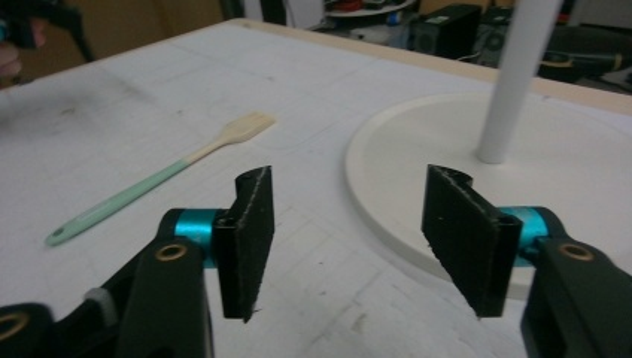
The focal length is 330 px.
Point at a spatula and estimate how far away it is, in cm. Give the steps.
Pixel: (160, 178)
Edge pixels: (45, 240), (267, 115)
Apparent size = sqrt((267 - 45)^2 + (240 - 115)^2) = 255 px
Actual size ≈ 20.1 cm
Depth = focal length * actual size / apparent size = 330 * 20.1 / 255 = 26.0 cm
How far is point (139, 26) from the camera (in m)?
1.680
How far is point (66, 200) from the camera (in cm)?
26.1
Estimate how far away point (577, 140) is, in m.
0.224
